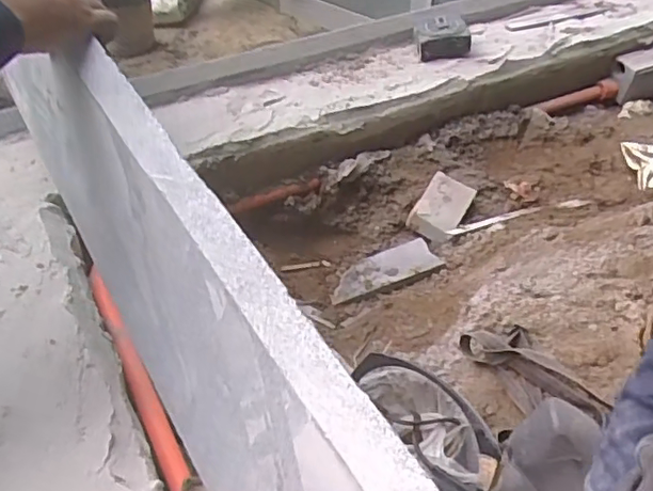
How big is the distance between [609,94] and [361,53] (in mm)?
470

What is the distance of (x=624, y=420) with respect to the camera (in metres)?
0.36

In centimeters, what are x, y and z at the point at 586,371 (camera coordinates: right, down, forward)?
(24.9, 12.1, 59.4)

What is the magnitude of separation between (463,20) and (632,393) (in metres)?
0.81

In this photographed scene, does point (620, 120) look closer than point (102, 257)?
No

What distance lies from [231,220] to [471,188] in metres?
0.63

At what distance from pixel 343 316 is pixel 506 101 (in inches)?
18.98

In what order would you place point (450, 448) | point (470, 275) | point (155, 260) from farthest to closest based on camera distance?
point (470, 275) → point (450, 448) → point (155, 260)

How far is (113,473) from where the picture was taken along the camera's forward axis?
49.0 centimetres

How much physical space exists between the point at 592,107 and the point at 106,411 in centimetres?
97.2

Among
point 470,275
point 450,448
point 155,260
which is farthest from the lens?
point 470,275

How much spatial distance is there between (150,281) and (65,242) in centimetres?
28.8

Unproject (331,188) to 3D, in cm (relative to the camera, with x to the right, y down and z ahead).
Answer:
(0.7, -8.5, 92.0)

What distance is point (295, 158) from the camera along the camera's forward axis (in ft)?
2.96

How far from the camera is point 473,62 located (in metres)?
1.02

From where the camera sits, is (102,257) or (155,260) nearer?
(155,260)

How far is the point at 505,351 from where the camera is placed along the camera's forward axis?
0.61m

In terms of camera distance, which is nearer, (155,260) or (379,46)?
(155,260)

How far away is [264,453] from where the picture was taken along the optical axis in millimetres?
352

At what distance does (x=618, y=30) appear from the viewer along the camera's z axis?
3.659 ft

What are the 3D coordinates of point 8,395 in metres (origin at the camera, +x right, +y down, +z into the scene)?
(-0.280, 0.132, 0.545)

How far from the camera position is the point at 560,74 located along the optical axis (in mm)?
1077

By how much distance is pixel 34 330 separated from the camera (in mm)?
595
